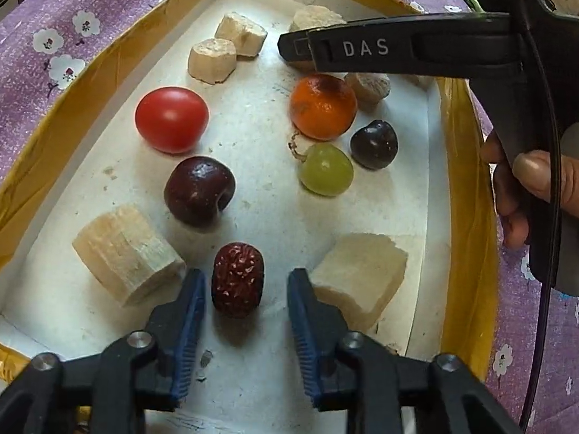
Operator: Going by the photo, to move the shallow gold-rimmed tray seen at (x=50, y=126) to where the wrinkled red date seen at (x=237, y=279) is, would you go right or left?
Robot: Right
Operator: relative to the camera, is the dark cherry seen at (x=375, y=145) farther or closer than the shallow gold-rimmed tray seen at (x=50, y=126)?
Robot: Farther
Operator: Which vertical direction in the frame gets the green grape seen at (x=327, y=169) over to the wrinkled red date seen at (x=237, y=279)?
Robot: Down
